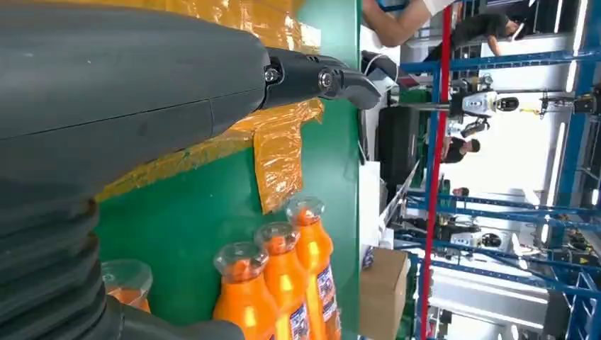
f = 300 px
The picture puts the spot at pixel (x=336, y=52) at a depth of 25.1 inches.
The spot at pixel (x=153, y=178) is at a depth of 11.1 inches.
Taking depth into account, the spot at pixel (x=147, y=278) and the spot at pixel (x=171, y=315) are 4.6 inches apart.
